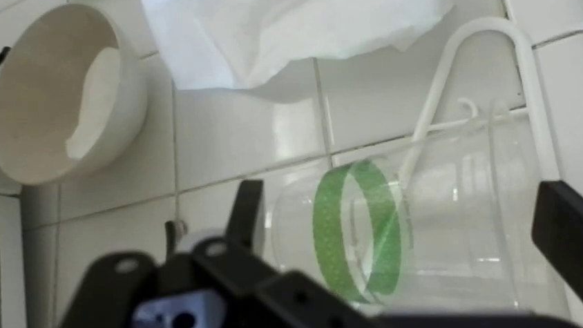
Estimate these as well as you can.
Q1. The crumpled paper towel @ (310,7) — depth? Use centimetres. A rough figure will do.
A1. 31 cm

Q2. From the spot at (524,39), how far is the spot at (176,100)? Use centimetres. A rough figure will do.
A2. 23 cm

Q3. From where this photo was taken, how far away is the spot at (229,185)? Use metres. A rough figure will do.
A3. 0.33 m

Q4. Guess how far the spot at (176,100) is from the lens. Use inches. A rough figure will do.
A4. 14 in

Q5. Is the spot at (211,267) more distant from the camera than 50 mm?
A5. yes

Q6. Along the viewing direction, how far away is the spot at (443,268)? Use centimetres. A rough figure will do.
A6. 26 cm

